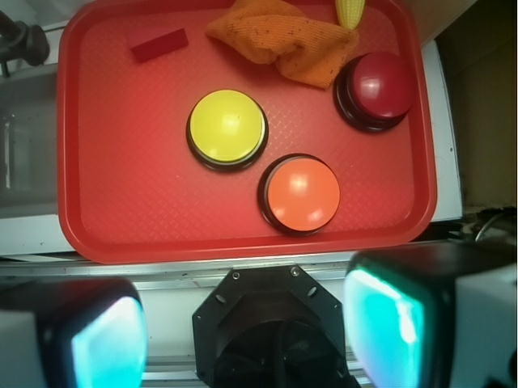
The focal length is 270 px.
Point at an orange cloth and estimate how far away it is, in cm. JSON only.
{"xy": [283, 36], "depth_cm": 22.4}
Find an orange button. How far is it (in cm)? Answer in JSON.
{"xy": [299, 192], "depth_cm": 25.4}
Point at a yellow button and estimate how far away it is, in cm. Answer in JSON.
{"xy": [227, 127], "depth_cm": 25.2}
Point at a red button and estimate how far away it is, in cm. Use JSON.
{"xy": [375, 87], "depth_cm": 25.6}
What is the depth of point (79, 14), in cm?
28.9
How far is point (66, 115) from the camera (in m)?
0.28
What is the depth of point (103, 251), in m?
0.27
